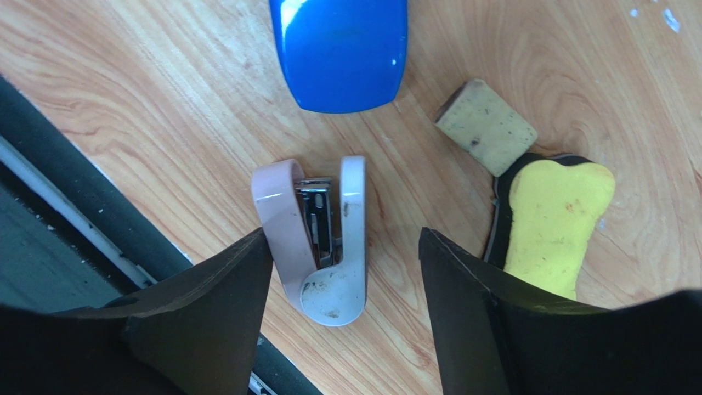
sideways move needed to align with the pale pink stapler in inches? The left/right displacement of the pale pink stapler relative to the tool tip is 0.4 inches left.
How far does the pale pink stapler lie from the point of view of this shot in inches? The camera depth at the pale pink stapler is 5.2 inches.
